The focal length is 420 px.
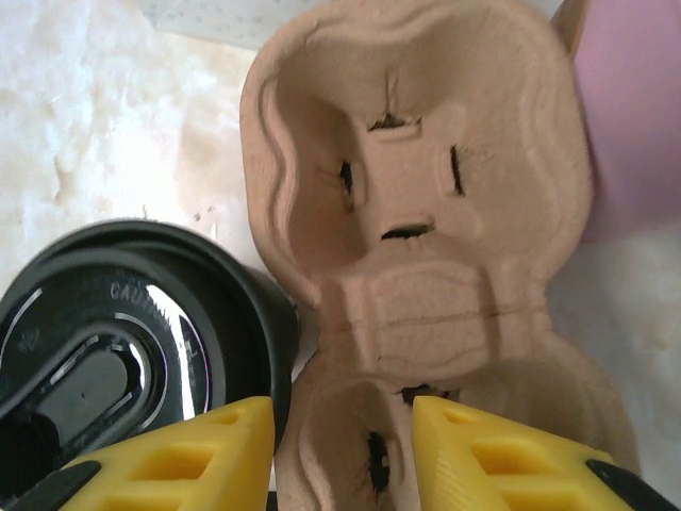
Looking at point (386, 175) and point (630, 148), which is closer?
point (630, 148)

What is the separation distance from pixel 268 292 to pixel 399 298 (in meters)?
0.039

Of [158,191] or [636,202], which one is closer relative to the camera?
[636,202]

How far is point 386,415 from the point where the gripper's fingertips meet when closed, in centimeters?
7.6

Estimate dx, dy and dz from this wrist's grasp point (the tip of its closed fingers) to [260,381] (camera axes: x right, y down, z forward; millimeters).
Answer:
(-22, -3, 17)

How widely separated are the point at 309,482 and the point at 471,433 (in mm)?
73

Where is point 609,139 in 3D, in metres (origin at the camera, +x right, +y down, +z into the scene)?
(0.082, -0.037, 0.126)

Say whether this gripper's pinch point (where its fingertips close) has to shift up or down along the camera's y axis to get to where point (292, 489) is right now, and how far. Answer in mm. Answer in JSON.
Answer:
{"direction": "down", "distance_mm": 34}

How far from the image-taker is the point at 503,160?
14.0cm

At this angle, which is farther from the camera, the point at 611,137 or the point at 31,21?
the point at 31,21

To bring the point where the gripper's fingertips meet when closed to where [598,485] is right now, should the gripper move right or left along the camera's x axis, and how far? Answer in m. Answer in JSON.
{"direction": "right", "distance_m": 0.035}

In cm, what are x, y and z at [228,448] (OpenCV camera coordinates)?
(-1.8, 3.1, 6.8)

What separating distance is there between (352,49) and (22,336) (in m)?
0.128

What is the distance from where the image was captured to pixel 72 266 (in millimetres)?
106

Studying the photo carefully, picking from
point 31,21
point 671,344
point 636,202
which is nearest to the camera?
point 636,202

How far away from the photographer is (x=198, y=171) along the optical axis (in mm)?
231

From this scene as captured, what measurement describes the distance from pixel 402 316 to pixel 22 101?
0.257 m

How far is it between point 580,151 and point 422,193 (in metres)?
0.059

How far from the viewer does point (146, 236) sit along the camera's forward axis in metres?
0.118

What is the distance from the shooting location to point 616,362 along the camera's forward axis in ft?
0.692

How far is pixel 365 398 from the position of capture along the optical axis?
0.530 feet

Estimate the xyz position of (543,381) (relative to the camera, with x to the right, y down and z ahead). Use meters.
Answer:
(0.064, 0.038, 0.131)

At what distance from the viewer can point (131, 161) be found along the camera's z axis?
23.4 centimetres

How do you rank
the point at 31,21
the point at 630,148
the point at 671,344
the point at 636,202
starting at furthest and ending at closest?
the point at 31,21 > the point at 671,344 > the point at 636,202 > the point at 630,148

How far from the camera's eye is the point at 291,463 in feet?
0.413

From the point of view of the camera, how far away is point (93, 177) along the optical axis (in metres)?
0.236

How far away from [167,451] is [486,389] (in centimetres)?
12.3
